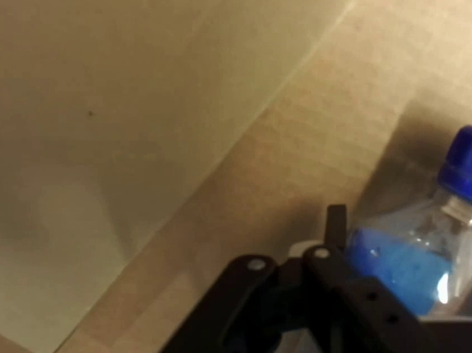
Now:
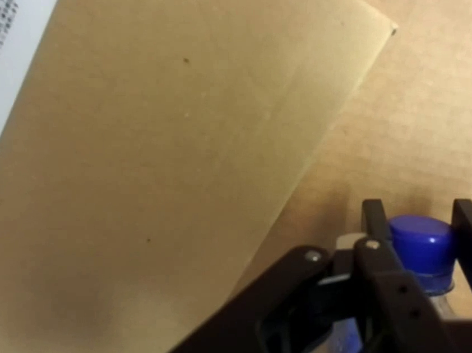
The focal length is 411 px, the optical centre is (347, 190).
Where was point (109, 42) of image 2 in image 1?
out of view
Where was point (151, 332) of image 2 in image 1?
[83, 230]
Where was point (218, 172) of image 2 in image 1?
[194, 39]
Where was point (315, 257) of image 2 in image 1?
on the gripper
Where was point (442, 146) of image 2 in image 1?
[465, 66]
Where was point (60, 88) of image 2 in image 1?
out of view
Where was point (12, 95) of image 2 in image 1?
out of view
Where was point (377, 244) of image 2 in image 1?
on the gripper
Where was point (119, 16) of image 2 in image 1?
out of view
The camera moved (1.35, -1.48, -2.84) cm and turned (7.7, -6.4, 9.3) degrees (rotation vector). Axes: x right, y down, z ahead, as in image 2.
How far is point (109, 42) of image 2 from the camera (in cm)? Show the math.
Same point in image 1: out of view, so can't triangulate
Depth ≈ 15.5 cm
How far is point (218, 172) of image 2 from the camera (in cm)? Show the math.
Same point in image 1: (194, 39)
Lens distortion: small
Without the rotation = (194, 39) rotated by (-7.7, 6.4, -9.3) degrees = (232, 124)
Parallax in y = 124 − 172 = -48 px
Pixels from centre = 124 − 190 = -66 px
Depth = (focal length × move down − pixels from centre × move ahead) ÷ parallax = (411 × (-1.48) − (-66) × (-2.84)) ÷ (-48) = (-608.28 − 187.44) ÷ (-48) = -795.72 ÷ (-48) = 16.6 cm
